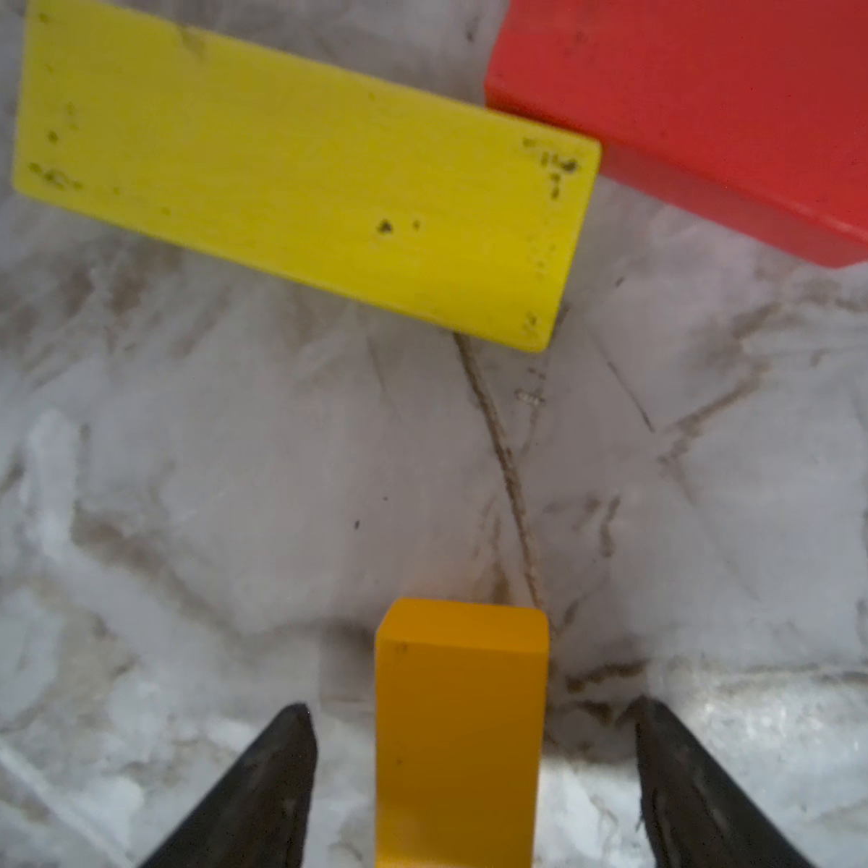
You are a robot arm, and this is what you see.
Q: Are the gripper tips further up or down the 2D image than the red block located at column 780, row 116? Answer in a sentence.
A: The gripper tips are further down in the 2D image.
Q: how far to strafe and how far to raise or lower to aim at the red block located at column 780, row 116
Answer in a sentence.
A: To point right at the red block located at column 780, row 116, I need to shift 42 mm right and 96 mm up.
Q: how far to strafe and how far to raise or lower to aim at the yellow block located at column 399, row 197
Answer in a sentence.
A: To point right at the yellow block located at column 399, row 197, I need to shift 12 mm left and 87 mm up.
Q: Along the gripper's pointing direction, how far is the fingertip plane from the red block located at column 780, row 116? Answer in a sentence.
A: The along-axis distance from the fingertips to the red block located at column 780, row 116 works out to 18 mm.
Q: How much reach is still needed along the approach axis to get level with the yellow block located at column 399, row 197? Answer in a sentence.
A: The axial distance from the jaws to the yellow block located at column 399, row 197 is 21 mm.
